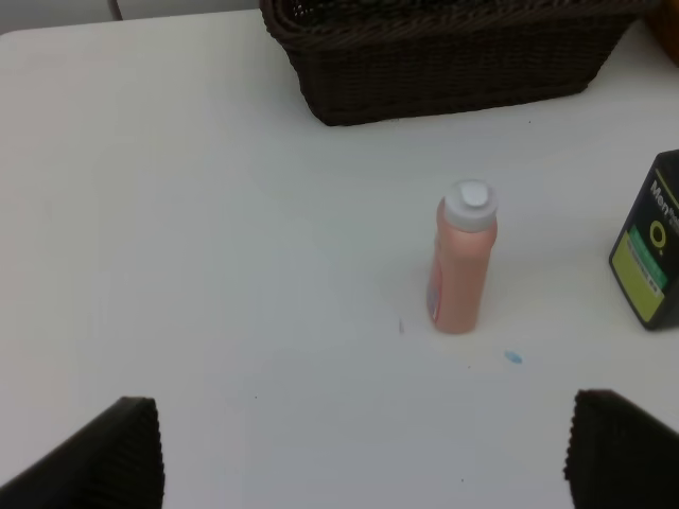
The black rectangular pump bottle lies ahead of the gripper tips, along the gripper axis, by 26 cm.
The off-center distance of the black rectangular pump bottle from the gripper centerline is 18 cm to the right.
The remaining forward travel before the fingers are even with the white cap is 22 cm.
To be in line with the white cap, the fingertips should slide 6 cm to the right.
